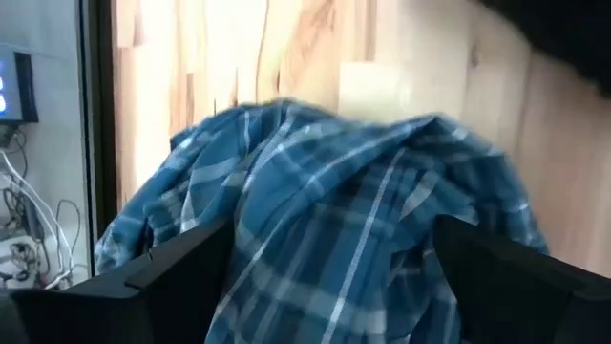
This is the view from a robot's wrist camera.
[request] how much up/down does the arm need to go, in the gripper frame, to face the plaid shirt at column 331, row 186 straight on
Use a full sentence.
[reply] Measured in the wrist cam image, the plaid shirt's vertical distance from the end effector's aim line is 1.8 cm up.
